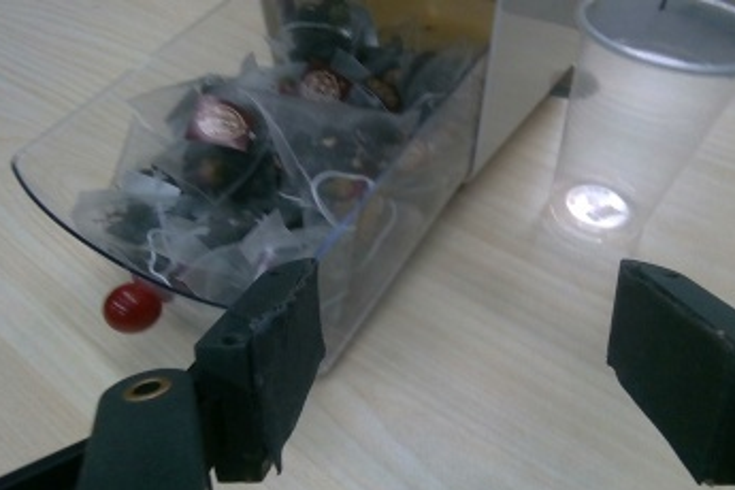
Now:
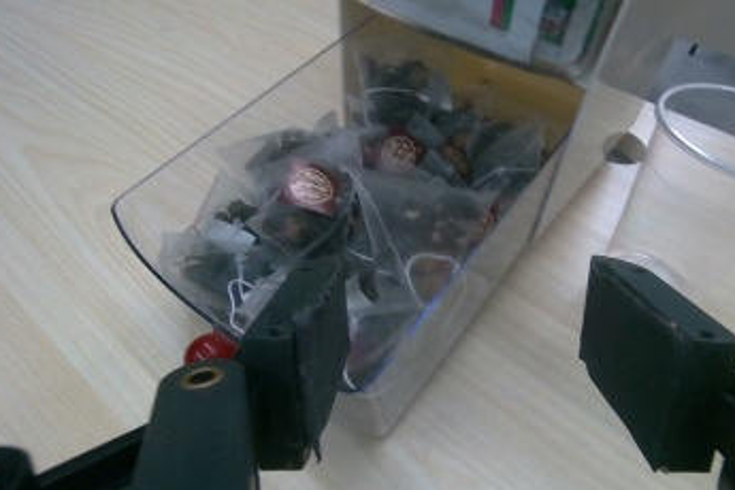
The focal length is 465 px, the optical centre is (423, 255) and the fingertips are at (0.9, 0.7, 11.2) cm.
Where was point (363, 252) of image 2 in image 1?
[294, 194]
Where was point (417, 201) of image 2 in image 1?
[333, 127]
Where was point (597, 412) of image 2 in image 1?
[551, 338]
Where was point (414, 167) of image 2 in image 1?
[338, 102]
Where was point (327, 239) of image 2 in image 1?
[248, 179]
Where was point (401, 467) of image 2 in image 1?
[345, 404]
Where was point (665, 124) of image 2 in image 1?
[588, 30]
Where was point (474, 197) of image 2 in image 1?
[394, 119]
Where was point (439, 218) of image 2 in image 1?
[359, 144]
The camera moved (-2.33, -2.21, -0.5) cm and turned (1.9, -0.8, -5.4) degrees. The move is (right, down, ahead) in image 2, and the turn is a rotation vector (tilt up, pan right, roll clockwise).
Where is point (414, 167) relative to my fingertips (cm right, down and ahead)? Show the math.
In image 1: (338, 102)
Lens distortion: small
Corrected for the turn = (338, 102) rotated by (-1.9, 0.8, 5.4) degrees = (359, 112)
Disparity in x = 359 - 414 = -55 px
Pixels from centre = 359 - 423 = -64 px
Depth = (focal length · move right - pixels from centre · move ahead) / disparity = (465 · (-2.33) - (-64) · (-0.5)) / (-55) = (-1083.45 - 32) / (-55) = -1115.45 / (-55) = 20.3 cm
Right of the camera = (x - centre x) · depth / focal length = (414 - 423) · 20.3 / 465 = -0.4 cm
Down from the camera = (y - centre y) · depth / focal length = (167 - 255) · 20.3 / 465 = -3.8 cm
From the fingertips = (right, down, depth) - fingertips = (-0.4, -3.8, 20.3) - (0.9, 0.7, 11.2) = (-1.3, -4.5, 9.1) cm
Would the fingertips close on that exact spot? no
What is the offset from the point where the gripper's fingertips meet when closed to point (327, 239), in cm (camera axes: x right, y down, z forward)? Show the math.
In image 1: (248, 179)
Lens distortion: small
Corrected for the turn = (248, 179) rotated by (-1.9, 0.8, 5.4) degrees = (263, 179)
Disparity in x = 263 - 327 = -64 px
Pixels from centre = 263 - 423 = -160 px
Depth = (focal length · move right - pixels from centre · move ahead) / disparity = (465 · (-2.33) - (-160) · (-0.5)) / (-64) = (-1083.45 - 80) / (-64) = -1163.45 / (-64) = 18.2 cm
Right of the camera = (x - centre x) · depth / focal length = (327 - 423) · 18.2 / 465 = -3.8 cm
Down from the camera = (y - centre y) · depth / focal length = (239 - 255) · 18.2 / 465 = -0.6 cm
From the fingertips = (right, down, depth) - fingertips = (-3.8, -0.6, 18.2) - (0.9, 0.7, 11.2) = (-4.7, -1.3, 7.0) cm
Would the fingertips close on that exact spot? no
